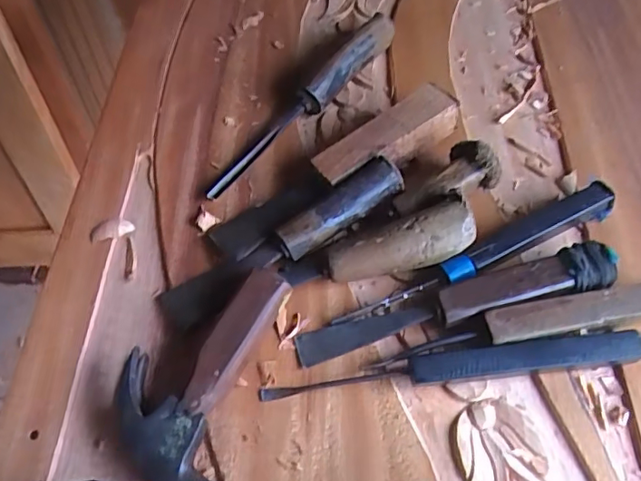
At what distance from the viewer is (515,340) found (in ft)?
1.145

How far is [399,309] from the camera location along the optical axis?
37.6cm

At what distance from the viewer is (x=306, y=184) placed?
42.2 cm

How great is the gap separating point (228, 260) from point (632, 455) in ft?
0.962

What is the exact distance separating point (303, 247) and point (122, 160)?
190mm

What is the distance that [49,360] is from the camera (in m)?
0.375

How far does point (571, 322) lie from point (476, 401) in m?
0.081

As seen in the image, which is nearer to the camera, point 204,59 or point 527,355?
point 527,355

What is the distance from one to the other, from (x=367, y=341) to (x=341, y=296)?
4.3cm

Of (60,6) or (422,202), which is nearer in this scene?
(422,202)

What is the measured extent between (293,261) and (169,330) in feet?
0.329

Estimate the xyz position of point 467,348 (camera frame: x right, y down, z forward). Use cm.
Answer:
(9.5, 7.0, 35.2)

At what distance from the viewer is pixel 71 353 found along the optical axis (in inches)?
14.84

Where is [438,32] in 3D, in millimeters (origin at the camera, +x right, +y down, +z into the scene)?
(123, -217, 563)

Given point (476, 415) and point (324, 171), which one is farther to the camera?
point (324, 171)

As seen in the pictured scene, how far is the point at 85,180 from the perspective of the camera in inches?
17.87

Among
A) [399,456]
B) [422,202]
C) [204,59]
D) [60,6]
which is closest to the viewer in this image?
[399,456]

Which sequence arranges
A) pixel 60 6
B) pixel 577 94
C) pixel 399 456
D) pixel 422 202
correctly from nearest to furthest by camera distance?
pixel 399 456, pixel 422 202, pixel 577 94, pixel 60 6

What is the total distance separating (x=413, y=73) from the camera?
0.595 m

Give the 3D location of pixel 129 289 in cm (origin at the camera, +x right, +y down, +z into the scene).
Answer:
(-14.1, 3.6, 39.7)

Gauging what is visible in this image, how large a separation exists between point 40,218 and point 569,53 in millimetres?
1186

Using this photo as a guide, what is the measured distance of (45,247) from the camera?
1.340 m

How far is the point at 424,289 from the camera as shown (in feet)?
1.246
